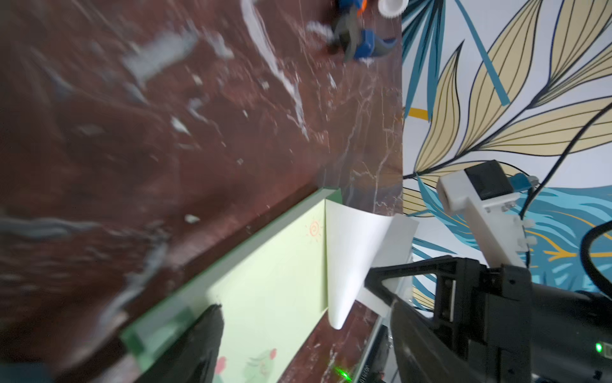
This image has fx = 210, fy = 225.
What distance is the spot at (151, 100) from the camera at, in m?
0.086m
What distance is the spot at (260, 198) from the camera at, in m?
0.136m
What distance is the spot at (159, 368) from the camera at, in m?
0.062m
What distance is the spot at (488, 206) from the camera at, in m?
0.175m
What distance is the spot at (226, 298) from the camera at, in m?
0.107m
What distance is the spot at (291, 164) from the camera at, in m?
0.156m
